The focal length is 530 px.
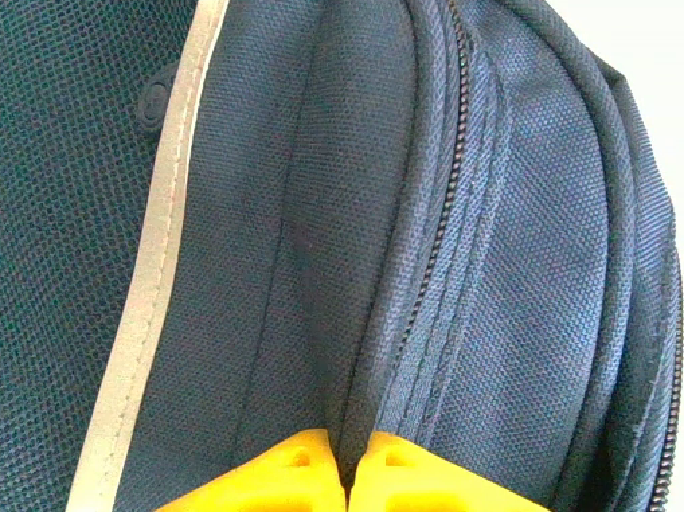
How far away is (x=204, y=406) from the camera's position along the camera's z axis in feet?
0.353

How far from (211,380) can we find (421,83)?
71mm

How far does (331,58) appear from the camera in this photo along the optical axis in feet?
0.314

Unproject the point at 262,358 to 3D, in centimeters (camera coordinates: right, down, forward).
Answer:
(-1.6, 2.1, 10.5)

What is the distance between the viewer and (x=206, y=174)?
0.358ft

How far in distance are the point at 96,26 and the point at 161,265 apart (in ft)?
0.194

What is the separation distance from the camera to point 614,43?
45.2cm

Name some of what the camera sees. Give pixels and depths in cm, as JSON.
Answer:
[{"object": "zipper", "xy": [440, 214], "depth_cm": 8.6}]

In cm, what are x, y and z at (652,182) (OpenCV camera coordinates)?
(6.4, -1.5, 10.7)

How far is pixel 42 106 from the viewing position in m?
0.120

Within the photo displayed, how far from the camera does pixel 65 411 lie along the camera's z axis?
0.114 meters

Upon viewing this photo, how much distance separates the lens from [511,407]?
0.099 meters

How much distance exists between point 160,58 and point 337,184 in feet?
0.197

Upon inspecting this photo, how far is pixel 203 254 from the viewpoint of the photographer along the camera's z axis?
0.110m

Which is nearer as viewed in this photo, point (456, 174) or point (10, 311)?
point (456, 174)
